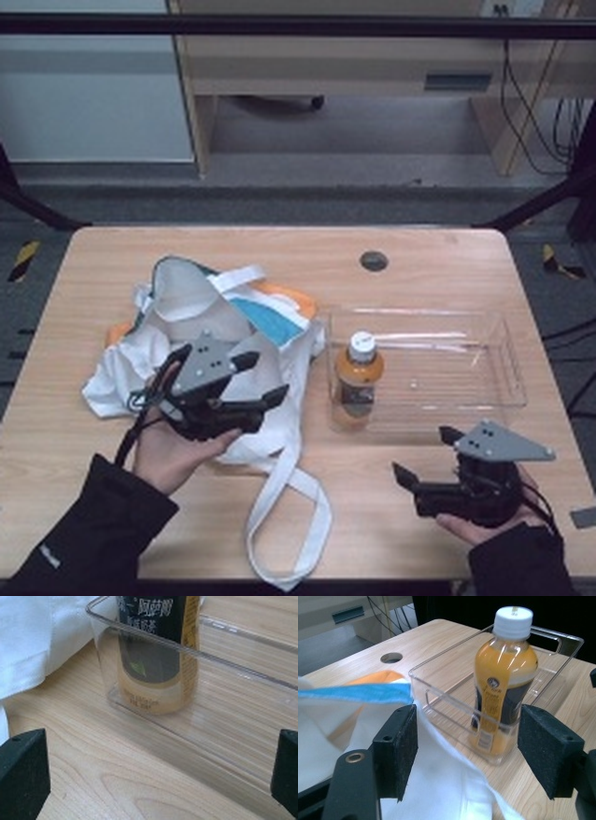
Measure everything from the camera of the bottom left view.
Which one is more in the foreground, pixel (233, 767) or pixel (220, 635)? Answer in JSON.
Answer:
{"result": "pixel (233, 767)"}
Depth estimate for the counter located at (133, 819), please. [m] Answer in JSON.
Answer:
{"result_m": 0.16}
Looking at this photo, what's the depth of pixel (262, 608) (m)? Answer in JSON.
Answer:
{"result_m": 0.32}
Depth difference? pixel (189, 691) vs. pixel (28, 773). [m] Answer in JSON.
Answer:
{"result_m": 0.09}
I need the actual distance from pixel (262, 608) to the counter located at (133, 819), not the on-screen one. [m] Answer in JSON.
Answer:
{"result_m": 0.27}
Is it the case that pixel (282, 672) lies farther from the camera than pixel (31, 767)? Answer in JSON.
Answer:
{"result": true}
